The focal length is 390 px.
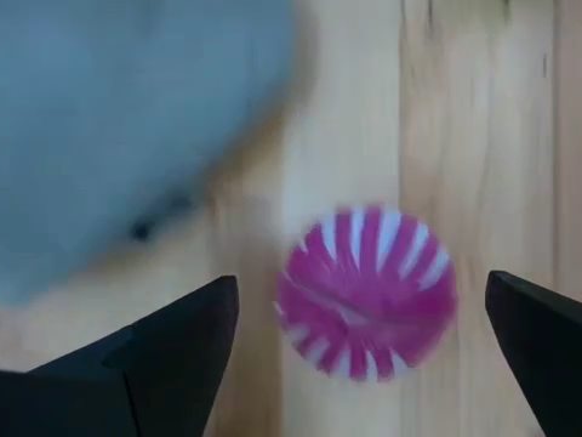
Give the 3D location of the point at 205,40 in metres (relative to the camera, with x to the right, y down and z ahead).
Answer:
(-0.025, -0.052, 0.119)

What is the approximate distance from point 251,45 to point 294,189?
5.1 cm

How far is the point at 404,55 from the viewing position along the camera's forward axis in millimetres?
138

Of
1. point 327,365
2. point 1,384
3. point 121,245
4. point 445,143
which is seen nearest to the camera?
point 1,384

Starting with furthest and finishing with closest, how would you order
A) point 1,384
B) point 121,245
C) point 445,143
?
point 121,245, point 445,143, point 1,384

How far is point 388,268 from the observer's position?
101 mm

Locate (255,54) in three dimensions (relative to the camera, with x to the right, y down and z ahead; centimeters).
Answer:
(-1.1, -5.0, 12.0)

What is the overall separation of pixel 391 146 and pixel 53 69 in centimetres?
10.6

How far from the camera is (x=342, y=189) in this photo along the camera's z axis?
0.143 metres

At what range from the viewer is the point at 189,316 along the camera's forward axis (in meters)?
0.081

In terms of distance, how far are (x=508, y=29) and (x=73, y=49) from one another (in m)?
0.139

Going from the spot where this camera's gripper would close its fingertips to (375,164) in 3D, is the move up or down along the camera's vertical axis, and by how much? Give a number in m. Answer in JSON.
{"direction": "up", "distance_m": 0.040}

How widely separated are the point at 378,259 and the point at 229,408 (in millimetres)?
93

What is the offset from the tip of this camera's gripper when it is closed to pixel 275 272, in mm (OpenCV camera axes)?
(-25, 0, 40)

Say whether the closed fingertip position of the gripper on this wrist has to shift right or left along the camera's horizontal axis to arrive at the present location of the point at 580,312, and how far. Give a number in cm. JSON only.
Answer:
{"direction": "right", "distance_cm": 3.7}

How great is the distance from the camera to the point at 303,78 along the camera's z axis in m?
0.146

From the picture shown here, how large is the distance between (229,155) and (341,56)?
55 mm

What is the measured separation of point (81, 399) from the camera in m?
0.052

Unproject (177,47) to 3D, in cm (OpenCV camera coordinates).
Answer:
(-3.3, -5.0, 11.8)

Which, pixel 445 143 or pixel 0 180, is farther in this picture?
pixel 445 143

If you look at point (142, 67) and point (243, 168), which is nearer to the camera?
point (142, 67)

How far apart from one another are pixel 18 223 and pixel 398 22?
0.137m

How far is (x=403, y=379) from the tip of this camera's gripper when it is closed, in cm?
5.3

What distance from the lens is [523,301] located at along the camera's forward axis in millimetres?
83

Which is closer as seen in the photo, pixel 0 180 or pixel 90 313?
pixel 0 180

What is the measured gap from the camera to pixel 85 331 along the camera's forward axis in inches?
6.48

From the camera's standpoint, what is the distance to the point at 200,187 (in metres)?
0.154
